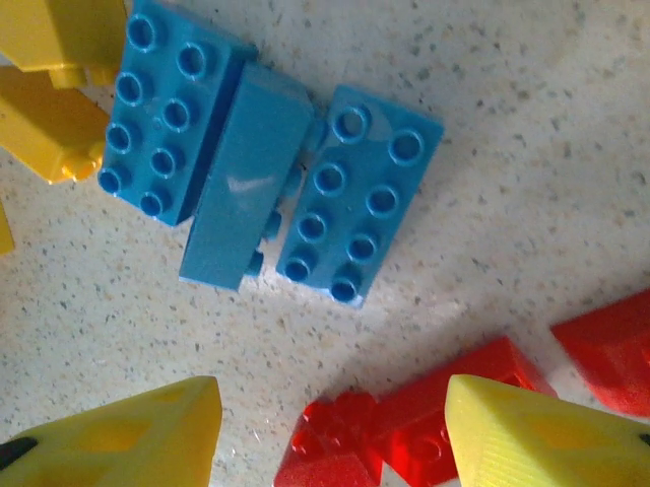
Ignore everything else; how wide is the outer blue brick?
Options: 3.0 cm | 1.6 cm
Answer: 3.0 cm
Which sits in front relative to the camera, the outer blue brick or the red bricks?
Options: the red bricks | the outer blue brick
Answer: the outer blue brick
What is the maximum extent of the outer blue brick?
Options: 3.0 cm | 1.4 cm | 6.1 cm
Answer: 6.1 cm
